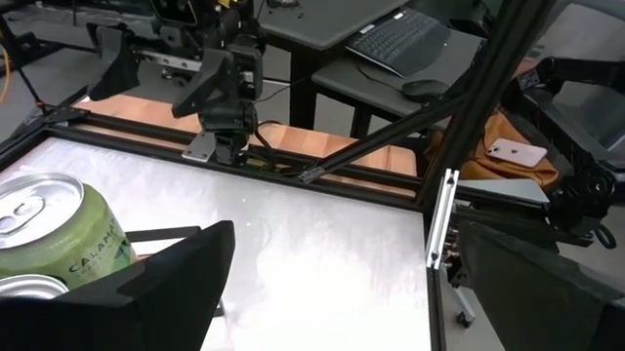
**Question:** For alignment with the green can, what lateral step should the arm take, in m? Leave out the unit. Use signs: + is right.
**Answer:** -0.146

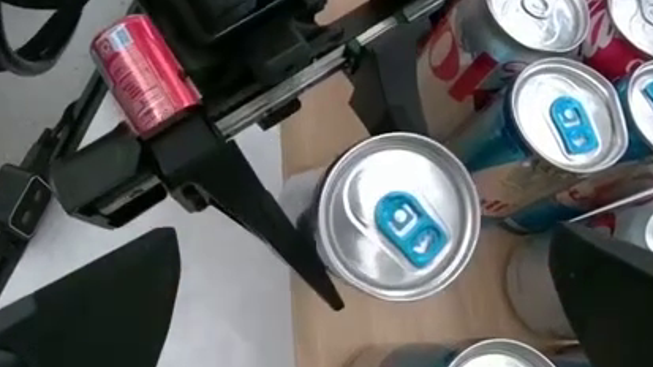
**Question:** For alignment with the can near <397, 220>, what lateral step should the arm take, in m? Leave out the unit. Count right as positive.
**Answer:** +0.015

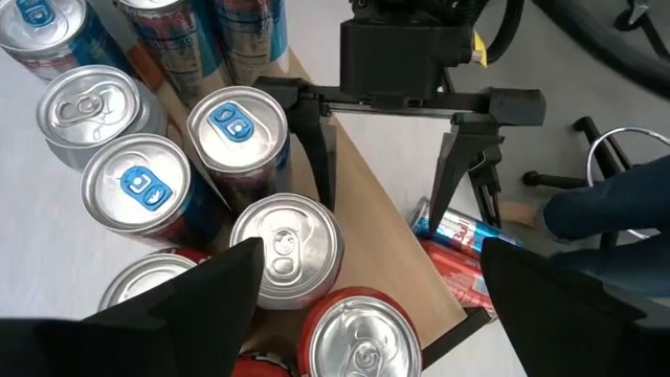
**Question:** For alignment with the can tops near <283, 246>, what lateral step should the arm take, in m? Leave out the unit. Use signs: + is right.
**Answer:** -0.036

